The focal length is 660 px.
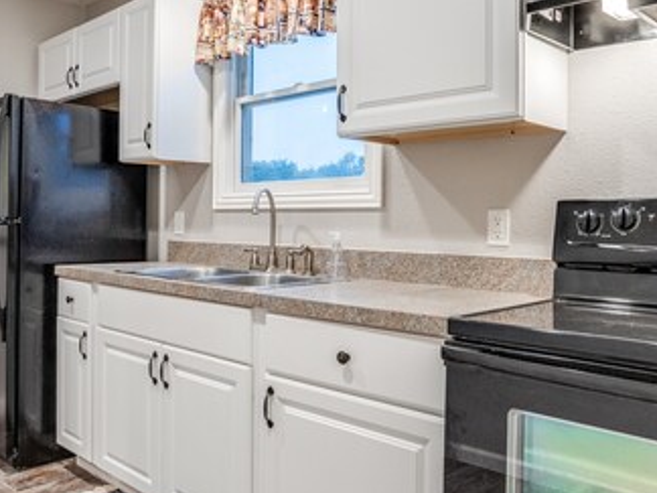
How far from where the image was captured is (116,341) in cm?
246

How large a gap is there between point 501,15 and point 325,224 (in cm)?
108

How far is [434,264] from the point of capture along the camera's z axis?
7.34 feet

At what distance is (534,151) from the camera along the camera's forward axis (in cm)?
204

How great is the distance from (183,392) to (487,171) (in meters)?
1.21

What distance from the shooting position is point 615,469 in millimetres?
1254

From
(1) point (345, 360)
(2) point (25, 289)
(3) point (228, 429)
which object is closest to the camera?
(1) point (345, 360)

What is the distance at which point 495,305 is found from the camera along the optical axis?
174 centimetres

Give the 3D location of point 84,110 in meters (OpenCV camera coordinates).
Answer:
(-1.16, -0.64, 2.98)

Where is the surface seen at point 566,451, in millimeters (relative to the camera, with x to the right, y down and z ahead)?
(437, 383, 1316)

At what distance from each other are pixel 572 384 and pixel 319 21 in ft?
5.50

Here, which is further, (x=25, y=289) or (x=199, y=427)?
(x=25, y=289)

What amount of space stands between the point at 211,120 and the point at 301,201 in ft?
2.33

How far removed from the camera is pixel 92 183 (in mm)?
3036

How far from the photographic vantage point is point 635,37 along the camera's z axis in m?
1.85

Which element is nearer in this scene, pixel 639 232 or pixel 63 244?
pixel 639 232

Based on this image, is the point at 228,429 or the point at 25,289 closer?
the point at 228,429

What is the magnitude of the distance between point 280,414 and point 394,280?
0.69 metres

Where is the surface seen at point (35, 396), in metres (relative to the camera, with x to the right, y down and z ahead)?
(-1.31, 0.67, 2.82)

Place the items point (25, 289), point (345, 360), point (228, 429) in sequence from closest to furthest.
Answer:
point (345, 360)
point (228, 429)
point (25, 289)

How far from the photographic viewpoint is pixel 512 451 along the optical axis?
1.36 m

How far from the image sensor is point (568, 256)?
182 centimetres

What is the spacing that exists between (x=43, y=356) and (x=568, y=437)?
2.29 m
